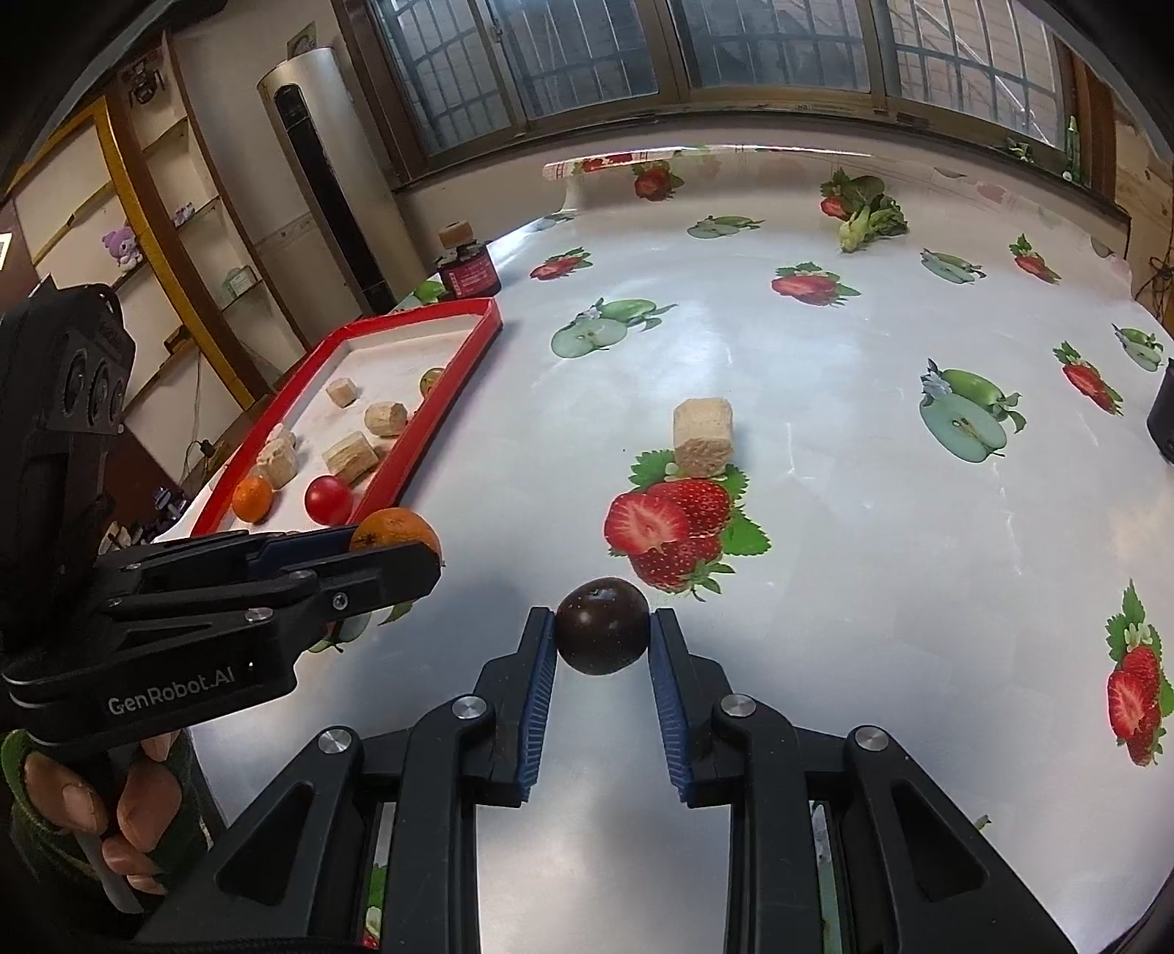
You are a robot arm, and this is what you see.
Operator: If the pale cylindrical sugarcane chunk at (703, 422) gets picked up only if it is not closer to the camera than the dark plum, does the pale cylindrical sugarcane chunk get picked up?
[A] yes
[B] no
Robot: A
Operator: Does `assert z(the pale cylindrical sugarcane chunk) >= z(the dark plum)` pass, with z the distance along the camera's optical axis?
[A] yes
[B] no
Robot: A
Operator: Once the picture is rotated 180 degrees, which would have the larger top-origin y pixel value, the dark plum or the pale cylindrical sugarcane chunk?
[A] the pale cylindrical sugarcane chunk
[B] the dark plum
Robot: A
